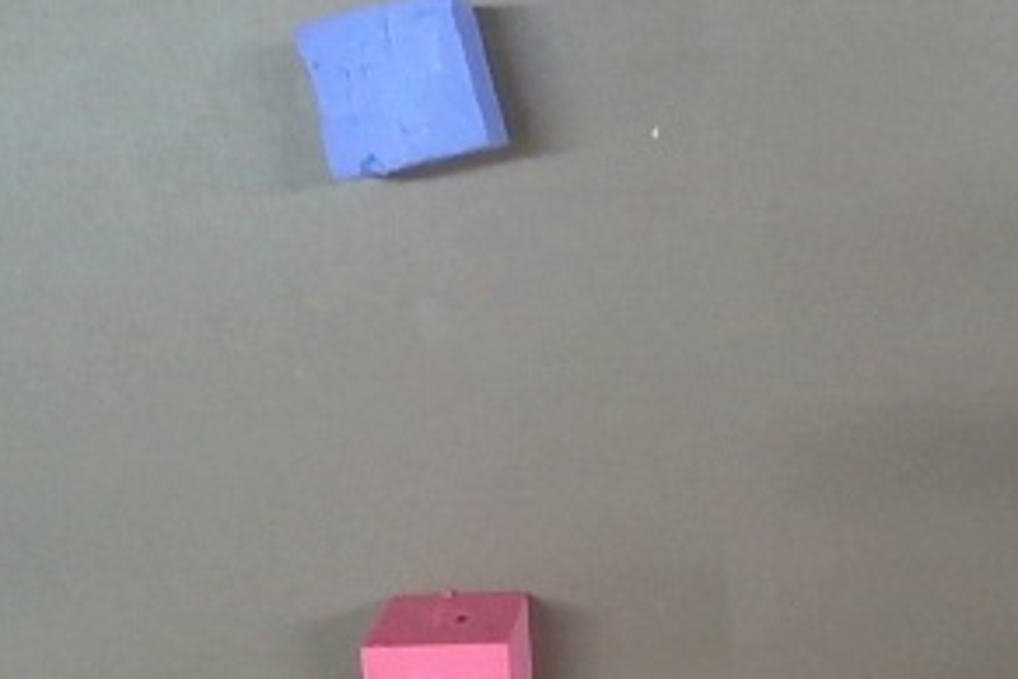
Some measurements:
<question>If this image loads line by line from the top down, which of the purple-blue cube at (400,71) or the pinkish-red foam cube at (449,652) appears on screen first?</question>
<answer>the purple-blue cube</answer>
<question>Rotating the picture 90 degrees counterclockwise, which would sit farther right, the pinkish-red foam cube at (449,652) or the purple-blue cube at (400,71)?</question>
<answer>the pinkish-red foam cube</answer>
